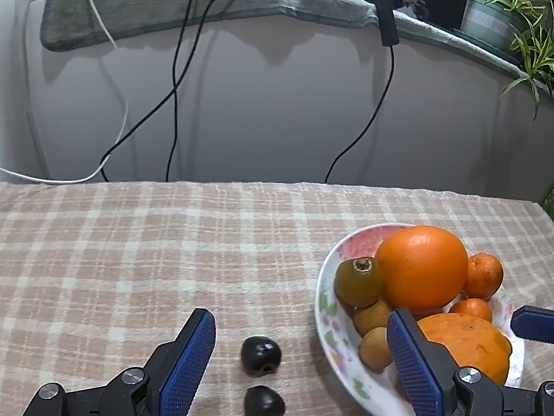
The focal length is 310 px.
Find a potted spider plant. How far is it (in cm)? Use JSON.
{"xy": [497, 12], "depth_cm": 37.9}
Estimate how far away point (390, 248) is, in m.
0.209
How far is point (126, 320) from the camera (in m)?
0.184
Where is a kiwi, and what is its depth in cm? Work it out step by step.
Position in the image: (373, 317)
Opposite edges: (355, 327), (390, 308)
Size in the image = √((390 - 355)² + (327 - 308)²) = 40 px
True size ≈ 2.7 cm
Distance from the camera = focal length × true size / size in the image = 310 × 2.7 / 40 = 20.9 cm
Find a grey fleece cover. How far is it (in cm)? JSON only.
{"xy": [134, 7], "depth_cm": 25.5}
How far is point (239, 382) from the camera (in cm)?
17.6
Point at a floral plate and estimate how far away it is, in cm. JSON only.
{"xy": [373, 390], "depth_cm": 16.3}
